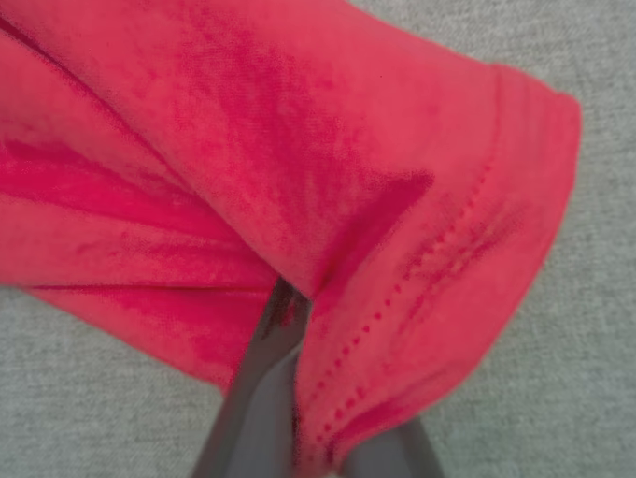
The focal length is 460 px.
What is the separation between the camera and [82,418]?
0.398 feet

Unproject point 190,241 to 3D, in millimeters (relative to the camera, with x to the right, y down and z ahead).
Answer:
(-32, 1, 113)

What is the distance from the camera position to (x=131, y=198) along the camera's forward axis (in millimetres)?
117

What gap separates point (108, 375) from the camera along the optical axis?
0.121 m

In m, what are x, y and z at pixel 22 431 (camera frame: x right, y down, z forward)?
(-0.081, 0.053, 0.123)

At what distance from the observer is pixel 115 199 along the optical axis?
0.384ft

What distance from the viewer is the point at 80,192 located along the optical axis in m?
0.118

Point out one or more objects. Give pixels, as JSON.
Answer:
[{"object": "garment", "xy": [171, 125]}]

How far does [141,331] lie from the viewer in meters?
0.113

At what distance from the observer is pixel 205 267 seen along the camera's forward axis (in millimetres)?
111

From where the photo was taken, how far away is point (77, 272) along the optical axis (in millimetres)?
114

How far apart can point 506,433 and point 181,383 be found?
0.273 ft

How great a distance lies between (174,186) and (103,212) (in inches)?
0.86

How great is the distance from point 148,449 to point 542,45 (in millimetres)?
148

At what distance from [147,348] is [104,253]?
2.6cm
